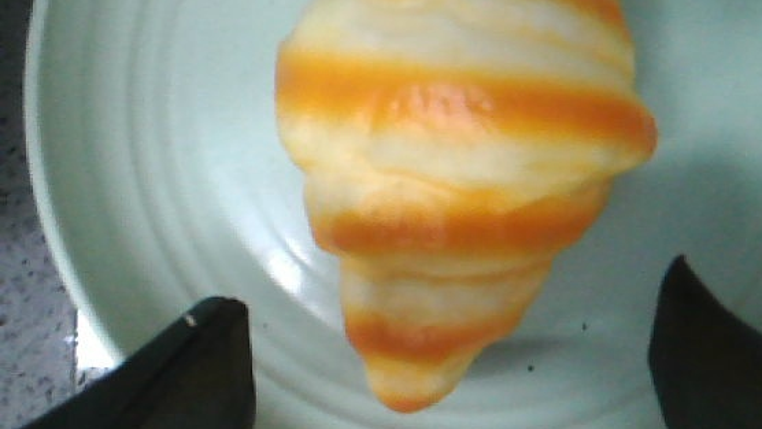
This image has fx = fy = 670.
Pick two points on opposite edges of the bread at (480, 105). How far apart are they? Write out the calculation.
True size ≈ 7.5 cm
Opposite edges: (290, 157), (632, 64)
Size in the image = √((632 - 290)² + (157 - 64)²) = 354 px
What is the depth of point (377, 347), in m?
0.145
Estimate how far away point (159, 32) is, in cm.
17.3
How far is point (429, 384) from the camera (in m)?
0.148
